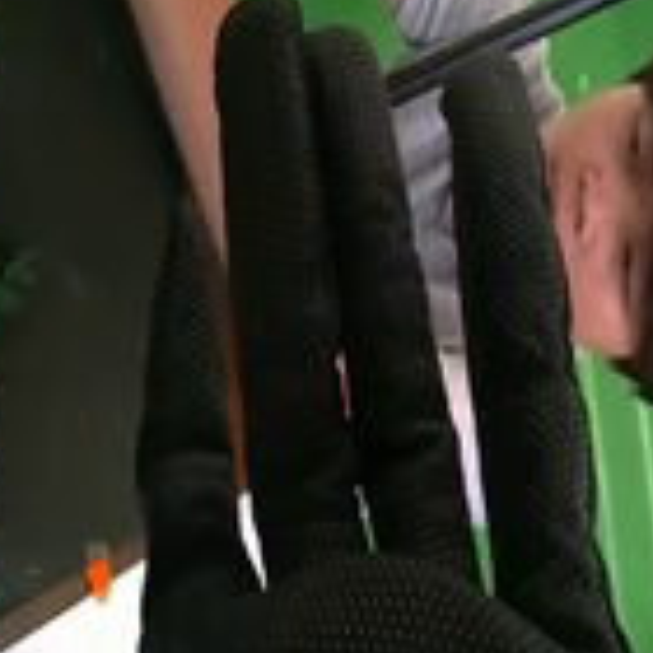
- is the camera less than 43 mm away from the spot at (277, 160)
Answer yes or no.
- No
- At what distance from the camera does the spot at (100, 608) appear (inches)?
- 10.5 in from the camera.
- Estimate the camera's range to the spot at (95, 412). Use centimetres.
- 28.3 cm, roughly.
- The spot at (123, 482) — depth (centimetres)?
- I'd say 29.6 cm.
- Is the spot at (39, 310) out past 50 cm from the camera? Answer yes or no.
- No
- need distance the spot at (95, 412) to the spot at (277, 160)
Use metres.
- Just about 0.216 m.
